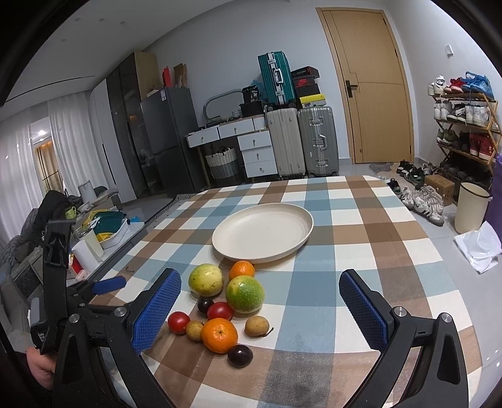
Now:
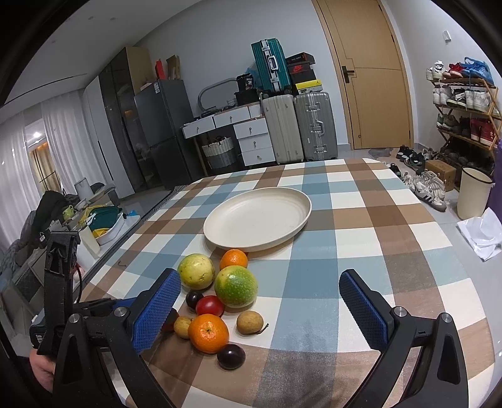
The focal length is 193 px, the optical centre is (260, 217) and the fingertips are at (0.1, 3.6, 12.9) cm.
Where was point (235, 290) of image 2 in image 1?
[245, 297]
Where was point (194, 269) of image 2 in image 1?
[206, 277]
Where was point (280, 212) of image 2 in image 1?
[284, 228]
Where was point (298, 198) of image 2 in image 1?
[301, 215]
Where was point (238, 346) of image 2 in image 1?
[247, 347]
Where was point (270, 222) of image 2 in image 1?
[275, 236]
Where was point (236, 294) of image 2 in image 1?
[246, 300]
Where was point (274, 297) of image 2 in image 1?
[278, 304]
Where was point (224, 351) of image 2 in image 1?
[234, 351]
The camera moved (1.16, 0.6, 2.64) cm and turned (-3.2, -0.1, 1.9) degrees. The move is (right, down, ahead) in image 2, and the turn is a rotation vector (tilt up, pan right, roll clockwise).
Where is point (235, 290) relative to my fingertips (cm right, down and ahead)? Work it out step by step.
Same point in image 1: (245, 297)
Lens distortion: too large to triangulate
Depth ≈ 18.2 cm
Right of the camera ≈ -2.5 cm
Down from the camera ≈ 7.3 cm
Offset = (right, down, depth) - fingertips = (-2.5, 7.3, 18.2) - (0.1, 3.6, 12.9) = (-2.6, 3.7, 5.3) cm
Between the fingers? no
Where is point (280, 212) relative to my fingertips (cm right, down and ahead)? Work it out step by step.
Same point in image 1: (284, 228)
Lens distortion: small
Corrected for the turn = (284, 228) rotated by (3.2, 0.1, -1.9) degrees = (284, 216)
Disparity in x = 284 - 280 = 4 px, too small to triangulate
Depth ≈ 36.2 cm
Right of the camera = (x - centre x) × depth / focal length = (280 - 260) × 36.2 / 193 = 3.8 cm
Down from the camera = (y - centre y) × depth / focal length = (212 - 217) × 36.2 / 193 = -0.9 cm
Offset = (right, down, depth) - fingertips = (3.8, -0.9, 36.2) - (0.1, 3.6, 12.9) = (3.7, -4.5, 23.3) cm
Between the fingers? no
